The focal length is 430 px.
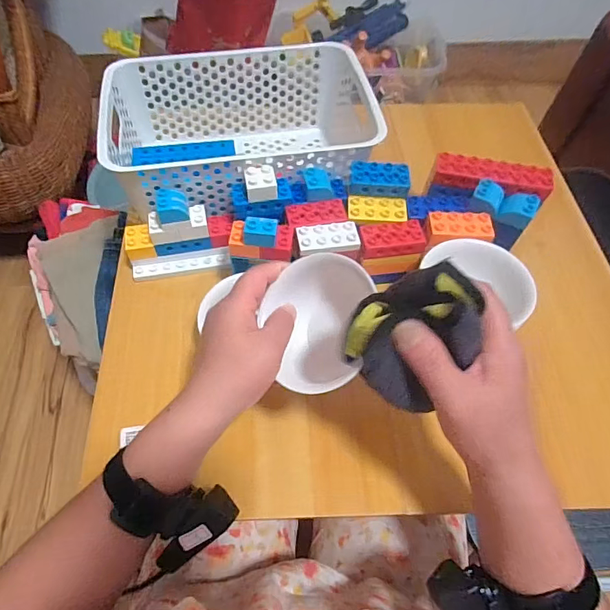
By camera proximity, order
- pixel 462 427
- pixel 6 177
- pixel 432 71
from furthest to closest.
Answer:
pixel 432 71, pixel 6 177, pixel 462 427

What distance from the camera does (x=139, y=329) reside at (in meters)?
0.454

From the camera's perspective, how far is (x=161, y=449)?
0.297 meters

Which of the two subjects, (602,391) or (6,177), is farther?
(6,177)

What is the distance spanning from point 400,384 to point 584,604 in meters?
0.190

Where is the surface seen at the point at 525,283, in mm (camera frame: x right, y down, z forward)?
(210, -19, 429)

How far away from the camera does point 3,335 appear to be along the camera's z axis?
0.969m

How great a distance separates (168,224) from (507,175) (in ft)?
1.226

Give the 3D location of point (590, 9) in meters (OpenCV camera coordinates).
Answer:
(0.959, -0.993, 1.601)

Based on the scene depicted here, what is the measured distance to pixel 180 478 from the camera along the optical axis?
0.300 metres

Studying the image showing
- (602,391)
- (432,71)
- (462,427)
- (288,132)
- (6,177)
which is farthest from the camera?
(432,71)

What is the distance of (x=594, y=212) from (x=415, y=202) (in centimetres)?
61.8

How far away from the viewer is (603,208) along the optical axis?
0.896 metres

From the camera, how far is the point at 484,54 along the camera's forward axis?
1524 mm

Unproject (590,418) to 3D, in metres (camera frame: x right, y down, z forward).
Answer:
(0.286, 0.116, 0.445)

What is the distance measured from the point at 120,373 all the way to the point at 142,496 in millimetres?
178

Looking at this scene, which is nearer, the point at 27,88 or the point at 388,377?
the point at 388,377

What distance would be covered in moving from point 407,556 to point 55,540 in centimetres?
32.4

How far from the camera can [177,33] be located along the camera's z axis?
113.7 centimetres

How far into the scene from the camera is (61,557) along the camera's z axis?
0.277m

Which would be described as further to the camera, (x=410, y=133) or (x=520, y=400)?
(x=410, y=133)

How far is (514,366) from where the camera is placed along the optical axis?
27.6 cm

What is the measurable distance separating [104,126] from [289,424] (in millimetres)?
382
